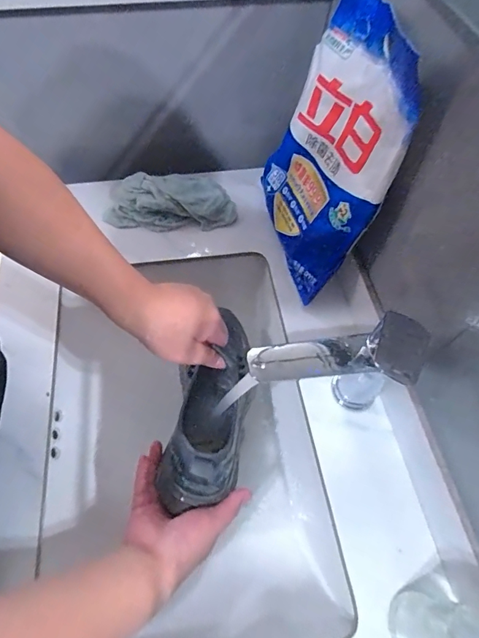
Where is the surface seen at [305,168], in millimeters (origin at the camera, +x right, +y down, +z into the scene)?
(87, -206, 532)

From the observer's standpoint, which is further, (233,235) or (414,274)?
(233,235)

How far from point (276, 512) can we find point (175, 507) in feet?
0.549

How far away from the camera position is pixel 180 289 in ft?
1.369

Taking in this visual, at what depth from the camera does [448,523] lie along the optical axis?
1.463ft

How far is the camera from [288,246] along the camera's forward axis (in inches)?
22.26

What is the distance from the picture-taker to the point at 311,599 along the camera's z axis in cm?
47.5

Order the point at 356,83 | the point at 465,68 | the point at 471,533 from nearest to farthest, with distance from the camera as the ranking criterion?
the point at 465,68 < the point at 471,533 < the point at 356,83

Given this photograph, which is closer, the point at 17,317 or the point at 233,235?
the point at 17,317

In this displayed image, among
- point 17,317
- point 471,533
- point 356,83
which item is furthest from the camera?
point 17,317

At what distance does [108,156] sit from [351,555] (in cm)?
68.3

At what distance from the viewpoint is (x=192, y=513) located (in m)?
0.428

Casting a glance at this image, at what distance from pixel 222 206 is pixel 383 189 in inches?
10.20

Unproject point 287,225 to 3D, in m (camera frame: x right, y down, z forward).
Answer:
(0.065, -0.135, 0.562)

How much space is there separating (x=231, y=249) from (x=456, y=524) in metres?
0.404

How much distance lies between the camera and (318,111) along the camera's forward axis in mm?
479

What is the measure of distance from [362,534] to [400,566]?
0.039 metres

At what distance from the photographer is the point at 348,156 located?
46.0 cm

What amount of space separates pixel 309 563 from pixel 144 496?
0.206m

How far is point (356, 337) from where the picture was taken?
415mm

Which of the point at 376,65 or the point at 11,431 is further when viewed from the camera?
the point at 11,431

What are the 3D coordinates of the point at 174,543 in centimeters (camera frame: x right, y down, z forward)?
(-6.4, 20.5, 40.5)

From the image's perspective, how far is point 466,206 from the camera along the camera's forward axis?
368 mm
